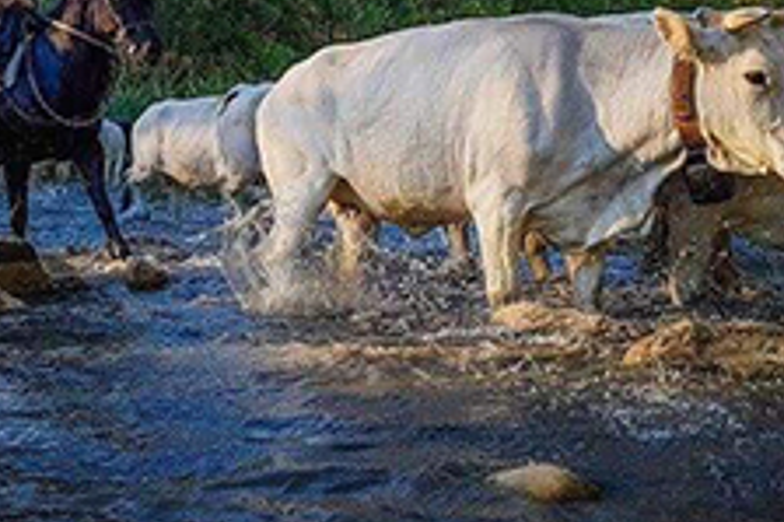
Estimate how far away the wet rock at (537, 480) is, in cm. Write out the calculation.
Edges: (492, 483), (594, 483)
Real span: about 35.4 cm
Apparent span = 594 - 492 = 102 px
Focal length: about 1300 px
Distance from the camera = focal length * real span / apparent span = 1300 * 35.4 / 102 = 451.2 cm
